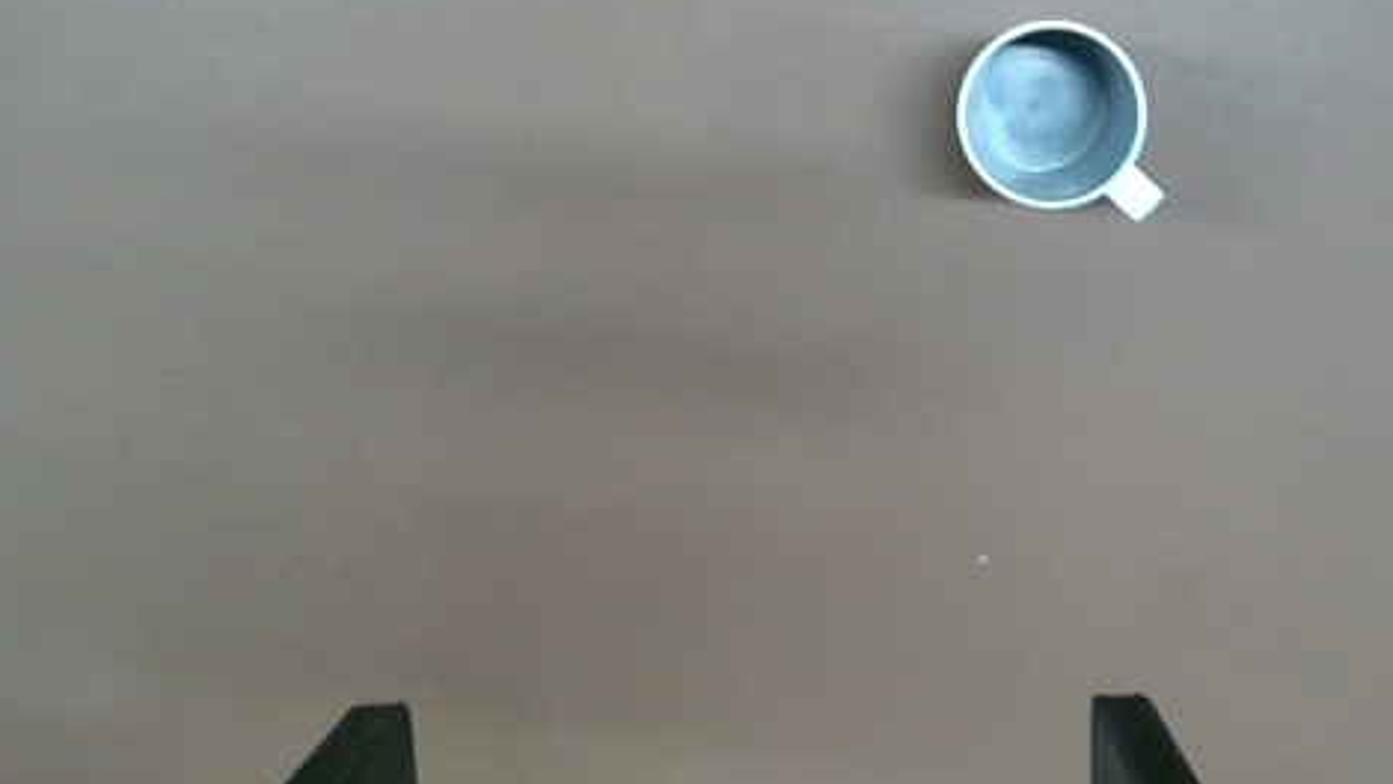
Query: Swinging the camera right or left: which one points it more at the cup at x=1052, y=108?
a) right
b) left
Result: a) right
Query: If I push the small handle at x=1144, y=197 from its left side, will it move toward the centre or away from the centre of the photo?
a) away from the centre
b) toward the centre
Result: a) away from the centre
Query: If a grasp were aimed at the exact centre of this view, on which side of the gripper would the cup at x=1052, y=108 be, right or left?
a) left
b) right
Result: b) right
